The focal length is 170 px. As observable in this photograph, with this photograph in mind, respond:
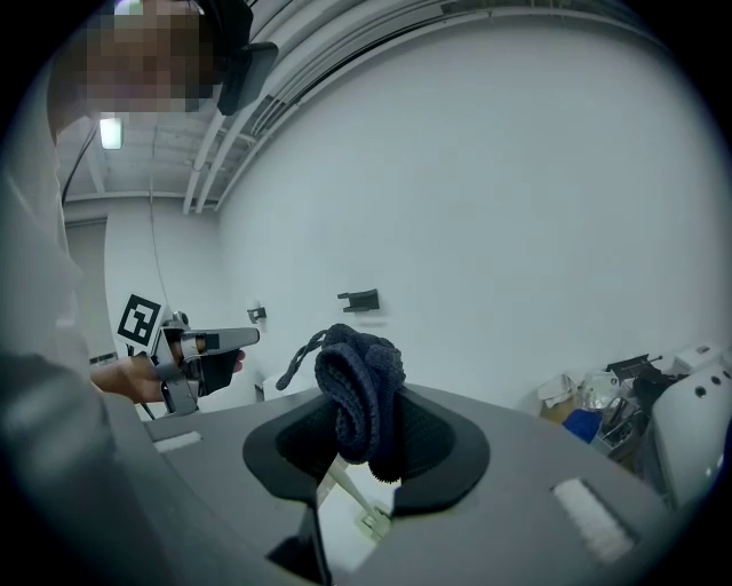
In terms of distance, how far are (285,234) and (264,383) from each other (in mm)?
1042

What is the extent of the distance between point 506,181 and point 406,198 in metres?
0.386

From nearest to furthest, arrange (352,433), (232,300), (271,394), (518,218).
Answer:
(352,433) → (518,218) → (271,394) → (232,300)

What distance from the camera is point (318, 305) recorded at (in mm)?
1023

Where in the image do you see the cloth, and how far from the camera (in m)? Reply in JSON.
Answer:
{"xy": [360, 400], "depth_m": 0.086}

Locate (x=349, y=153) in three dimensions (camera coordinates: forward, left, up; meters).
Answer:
(0.735, 0.090, 0.741)

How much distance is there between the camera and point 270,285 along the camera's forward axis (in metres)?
1.279

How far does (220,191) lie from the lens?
66.70 inches

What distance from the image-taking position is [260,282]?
1.370 meters

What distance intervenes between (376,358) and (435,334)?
67.1 cm

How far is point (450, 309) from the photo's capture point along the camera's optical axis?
641 millimetres

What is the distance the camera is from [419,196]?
0.619 metres

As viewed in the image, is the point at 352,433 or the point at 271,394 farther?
the point at 271,394

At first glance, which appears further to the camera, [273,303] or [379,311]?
[273,303]

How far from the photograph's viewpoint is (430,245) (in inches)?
25.11

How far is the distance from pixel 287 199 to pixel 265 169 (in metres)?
0.506

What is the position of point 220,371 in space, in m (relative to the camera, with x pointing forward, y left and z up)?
(0.199, 0.217, -0.109)

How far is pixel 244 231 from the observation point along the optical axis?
56.22 inches
